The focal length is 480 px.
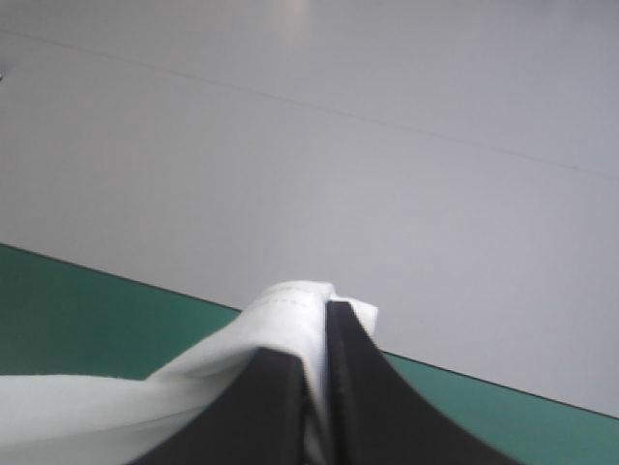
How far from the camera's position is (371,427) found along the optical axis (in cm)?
6.8

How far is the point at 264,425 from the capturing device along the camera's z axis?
68 mm

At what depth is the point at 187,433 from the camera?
0.066 metres

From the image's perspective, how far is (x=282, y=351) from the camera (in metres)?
0.092

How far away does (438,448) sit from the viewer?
62mm

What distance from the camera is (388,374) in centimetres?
8.4

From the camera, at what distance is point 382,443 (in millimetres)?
63

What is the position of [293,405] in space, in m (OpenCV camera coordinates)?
(-0.002, 0.030, 0.075)

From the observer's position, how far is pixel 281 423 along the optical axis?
69 mm

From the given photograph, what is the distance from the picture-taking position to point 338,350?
0.304ft
